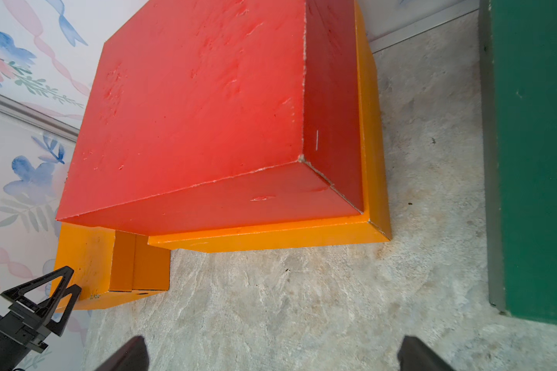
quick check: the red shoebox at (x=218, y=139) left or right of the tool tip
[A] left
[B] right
A
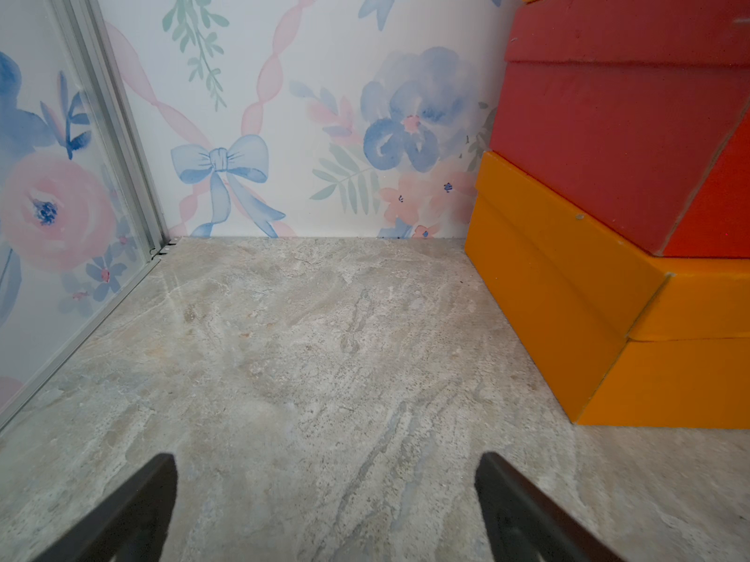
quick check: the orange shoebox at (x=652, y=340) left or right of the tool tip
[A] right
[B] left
A
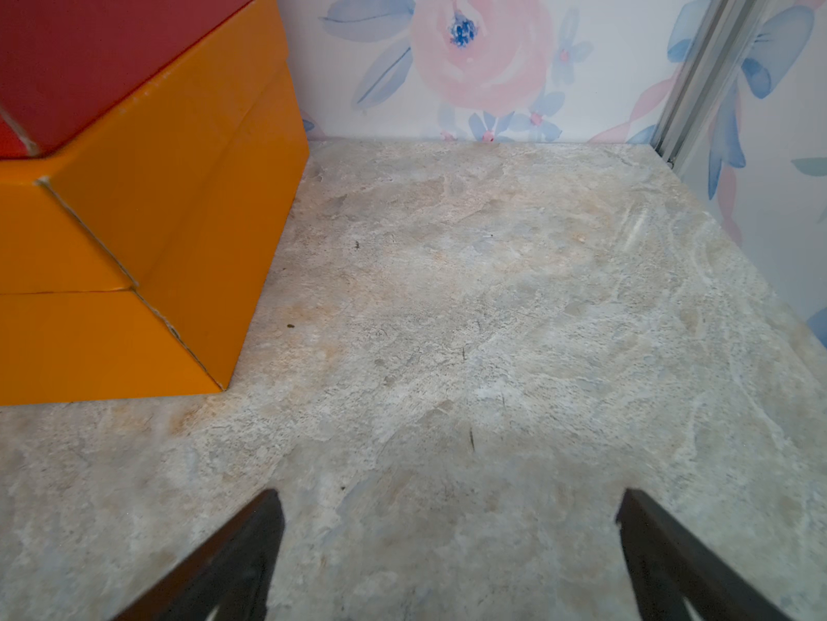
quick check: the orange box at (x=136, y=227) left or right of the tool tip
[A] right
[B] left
B
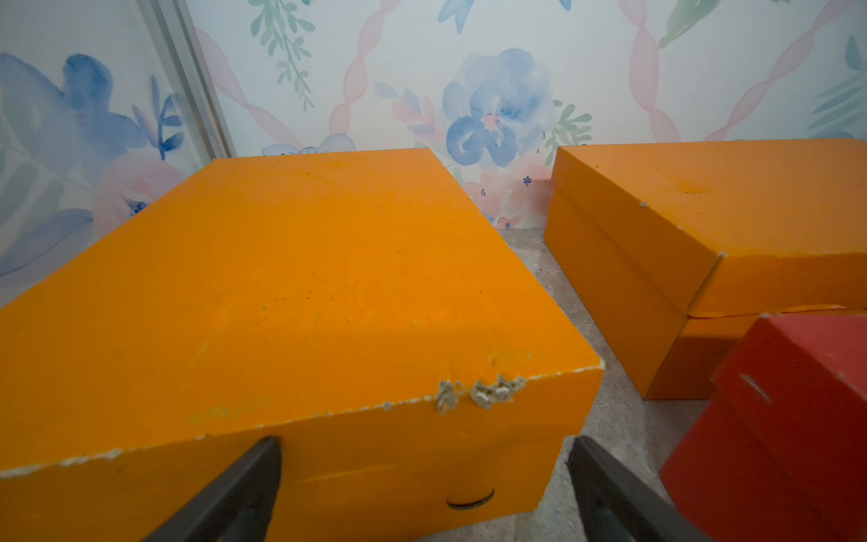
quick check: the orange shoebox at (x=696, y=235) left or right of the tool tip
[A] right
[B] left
A
